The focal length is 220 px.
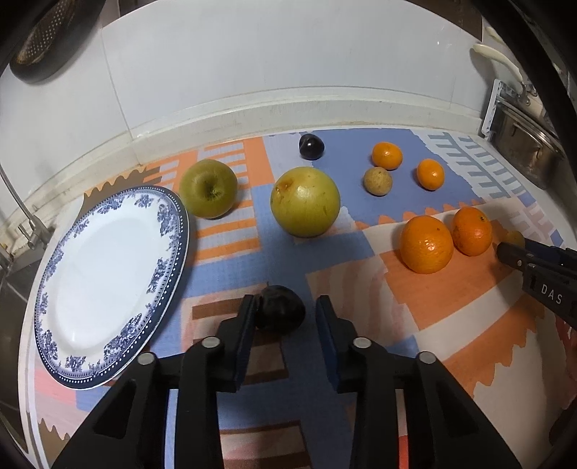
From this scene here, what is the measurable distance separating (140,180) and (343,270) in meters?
0.27

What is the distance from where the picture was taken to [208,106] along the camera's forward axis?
0.25 metres

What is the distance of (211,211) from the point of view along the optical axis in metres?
0.17

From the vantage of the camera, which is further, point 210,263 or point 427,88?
point 427,88

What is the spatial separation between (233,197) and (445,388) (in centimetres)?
18.0

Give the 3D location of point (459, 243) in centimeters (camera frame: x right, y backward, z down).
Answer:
(13.8, -13.8, -0.1)

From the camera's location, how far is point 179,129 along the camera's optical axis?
10.00 inches

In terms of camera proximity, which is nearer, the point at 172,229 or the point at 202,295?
the point at 202,295

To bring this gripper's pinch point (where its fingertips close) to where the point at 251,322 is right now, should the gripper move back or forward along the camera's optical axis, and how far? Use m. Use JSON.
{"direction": "back", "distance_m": 0.031}

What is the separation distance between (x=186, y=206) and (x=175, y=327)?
0.302 feet

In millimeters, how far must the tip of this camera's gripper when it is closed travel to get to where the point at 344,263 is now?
49

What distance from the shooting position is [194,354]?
0.07 m

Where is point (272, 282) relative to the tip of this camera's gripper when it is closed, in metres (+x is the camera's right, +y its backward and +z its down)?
(-0.009, -0.011, -0.010)

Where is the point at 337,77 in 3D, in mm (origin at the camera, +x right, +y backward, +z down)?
(76, -253, -247)

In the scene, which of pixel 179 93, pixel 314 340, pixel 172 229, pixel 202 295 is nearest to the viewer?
pixel 314 340

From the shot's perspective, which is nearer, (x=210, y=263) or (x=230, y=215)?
(x=210, y=263)

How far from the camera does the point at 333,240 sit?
16.0cm

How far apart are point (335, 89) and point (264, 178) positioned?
199 mm

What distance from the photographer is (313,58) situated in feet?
0.74

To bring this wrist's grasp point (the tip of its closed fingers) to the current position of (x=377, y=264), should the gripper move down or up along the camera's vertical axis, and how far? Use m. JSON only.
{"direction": "up", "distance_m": 0.021}

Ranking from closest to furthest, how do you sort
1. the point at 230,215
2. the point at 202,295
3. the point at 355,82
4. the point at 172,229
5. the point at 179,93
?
the point at 202,295, the point at 172,229, the point at 230,215, the point at 179,93, the point at 355,82

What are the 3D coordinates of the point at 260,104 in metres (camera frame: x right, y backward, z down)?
(-0.035, -0.263, -0.195)

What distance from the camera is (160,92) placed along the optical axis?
0.21 meters

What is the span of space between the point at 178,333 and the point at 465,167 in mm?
386

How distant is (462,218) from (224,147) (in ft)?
0.89

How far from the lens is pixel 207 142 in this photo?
28.0cm

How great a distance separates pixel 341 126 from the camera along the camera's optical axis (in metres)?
0.30
